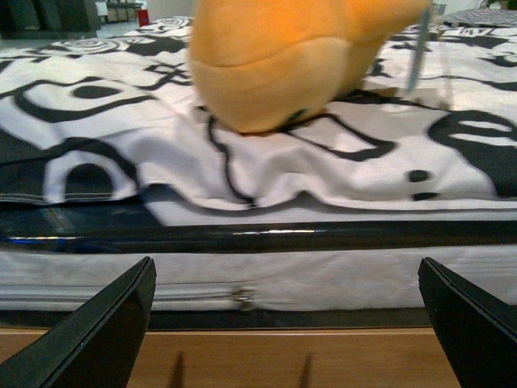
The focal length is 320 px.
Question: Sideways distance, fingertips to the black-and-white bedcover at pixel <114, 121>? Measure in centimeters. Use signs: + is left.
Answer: 10.4

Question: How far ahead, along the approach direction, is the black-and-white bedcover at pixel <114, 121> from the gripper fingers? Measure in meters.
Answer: 0.132

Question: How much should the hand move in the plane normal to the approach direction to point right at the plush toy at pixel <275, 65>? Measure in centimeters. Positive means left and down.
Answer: -0.1, -4.2

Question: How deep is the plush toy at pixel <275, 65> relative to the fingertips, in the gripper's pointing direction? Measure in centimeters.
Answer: 12.4

